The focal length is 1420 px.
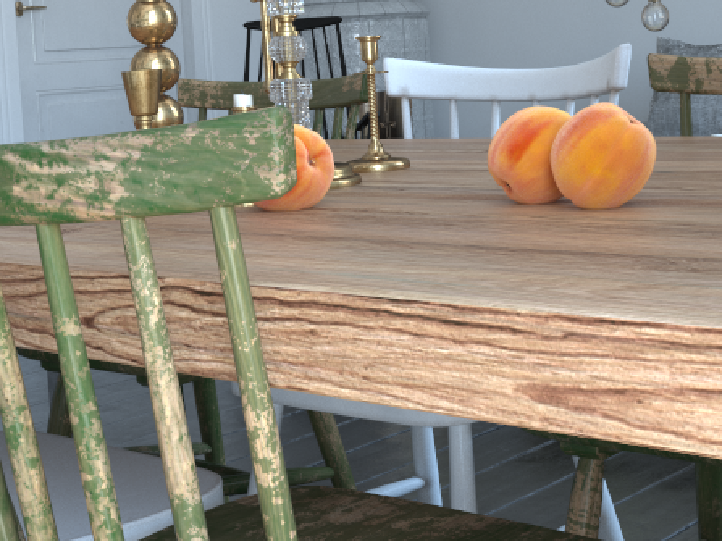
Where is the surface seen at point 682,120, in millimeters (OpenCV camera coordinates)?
(423, -196, 1841)

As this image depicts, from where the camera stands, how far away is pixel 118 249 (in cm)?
109

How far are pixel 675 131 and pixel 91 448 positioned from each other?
15.1 feet

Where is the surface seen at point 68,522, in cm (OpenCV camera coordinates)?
(-26, 23, 137)

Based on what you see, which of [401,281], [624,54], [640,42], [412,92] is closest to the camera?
[401,281]

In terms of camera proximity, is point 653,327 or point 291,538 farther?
point 291,538

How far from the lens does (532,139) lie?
1.20m

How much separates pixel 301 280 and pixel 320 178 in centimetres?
44

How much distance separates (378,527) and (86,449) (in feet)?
1.40

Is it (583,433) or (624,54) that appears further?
(624,54)

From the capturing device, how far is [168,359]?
2.83 ft

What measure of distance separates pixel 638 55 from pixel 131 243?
219 inches

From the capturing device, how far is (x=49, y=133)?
619cm

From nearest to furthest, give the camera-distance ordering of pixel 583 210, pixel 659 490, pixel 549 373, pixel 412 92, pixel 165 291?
pixel 549 373 → pixel 165 291 → pixel 583 210 → pixel 412 92 → pixel 659 490

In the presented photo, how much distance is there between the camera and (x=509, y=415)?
748 millimetres

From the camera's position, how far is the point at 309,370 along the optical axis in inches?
33.5

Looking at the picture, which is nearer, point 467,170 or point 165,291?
point 165,291

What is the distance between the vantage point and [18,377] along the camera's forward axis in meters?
0.94

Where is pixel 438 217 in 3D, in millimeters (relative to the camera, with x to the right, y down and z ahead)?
(64, -44, 1182)

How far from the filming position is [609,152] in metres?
1.13

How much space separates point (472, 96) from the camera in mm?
2161

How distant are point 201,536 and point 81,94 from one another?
5.58m

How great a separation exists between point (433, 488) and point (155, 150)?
58.4 inches
